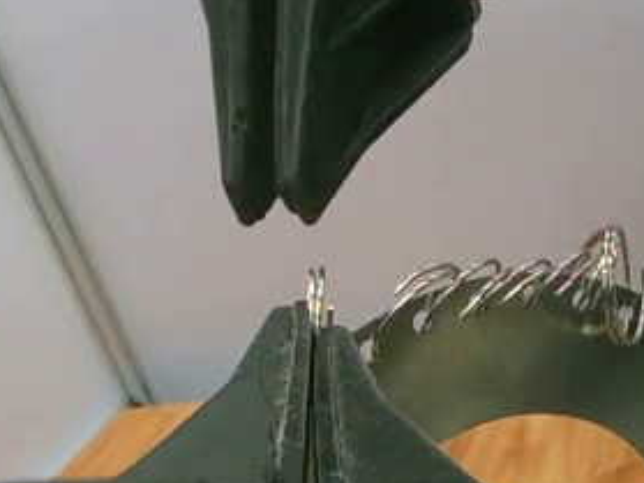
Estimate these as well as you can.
* **distance from camera to the spot at pixel column 386, row 246:** 90 cm
* **the spot at pixel column 592, row 109 distance to camera:** 77 cm
* **the spot at pixel column 368, row 433 z distance from camera:** 9 cm
* **distance camera to the spot at pixel column 111, row 398:** 109 cm
* **the spot at pixel column 550, row 190 range from camera:** 81 cm
* **the spot at pixel column 21, row 384 camera depth:** 97 cm
* **sensor-to-spot at pixel column 407, row 31 distance:** 22 cm
